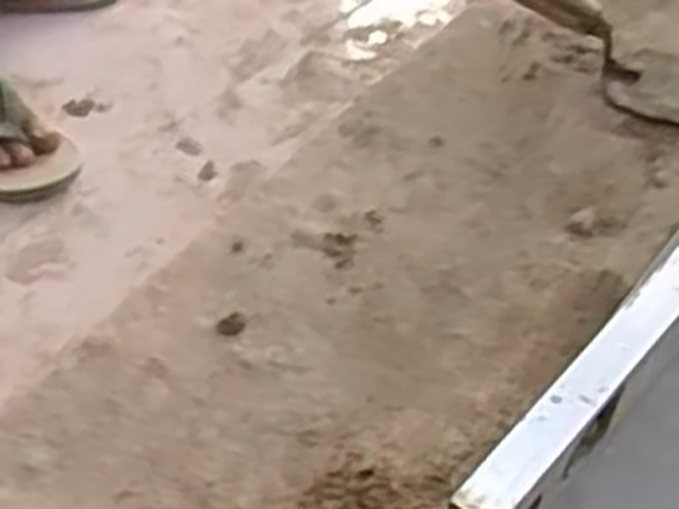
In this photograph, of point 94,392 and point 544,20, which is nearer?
point 94,392

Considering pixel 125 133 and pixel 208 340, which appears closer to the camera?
pixel 208 340

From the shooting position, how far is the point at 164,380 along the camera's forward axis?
82.0 centimetres

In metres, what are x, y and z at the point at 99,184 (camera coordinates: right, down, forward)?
(-0.231, -0.067, 1.197)

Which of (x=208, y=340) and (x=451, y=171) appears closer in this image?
(x=208, y=340)

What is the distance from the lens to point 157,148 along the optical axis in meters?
1.255

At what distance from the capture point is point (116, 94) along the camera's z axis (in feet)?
4.263

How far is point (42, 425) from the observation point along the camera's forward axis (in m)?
0.784

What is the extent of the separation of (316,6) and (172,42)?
16.6 cm

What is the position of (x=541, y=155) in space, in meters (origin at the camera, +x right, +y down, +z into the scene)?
(0.164, -0.080, 1.016)

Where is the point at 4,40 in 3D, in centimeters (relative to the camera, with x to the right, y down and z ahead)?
(-35.9, -22.9, 133.7)

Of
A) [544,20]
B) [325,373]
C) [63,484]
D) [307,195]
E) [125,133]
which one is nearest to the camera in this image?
[63,484]

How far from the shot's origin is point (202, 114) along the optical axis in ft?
4.222

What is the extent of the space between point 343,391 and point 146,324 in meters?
0.144

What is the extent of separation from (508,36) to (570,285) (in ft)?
0.944

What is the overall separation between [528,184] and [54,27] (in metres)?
0.611

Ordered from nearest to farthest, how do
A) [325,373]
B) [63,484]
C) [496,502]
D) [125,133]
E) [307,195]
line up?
1. [496,502]
2. [63,484]
3. [325,373]
4. [307,195]
5. [125,133]

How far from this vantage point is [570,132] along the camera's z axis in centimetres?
102.4

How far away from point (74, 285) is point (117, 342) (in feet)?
0.868

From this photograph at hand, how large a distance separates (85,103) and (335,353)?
552 mm

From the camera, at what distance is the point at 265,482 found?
0.771 m

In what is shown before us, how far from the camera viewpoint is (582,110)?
1036mm

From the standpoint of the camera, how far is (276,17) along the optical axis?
4.547ft
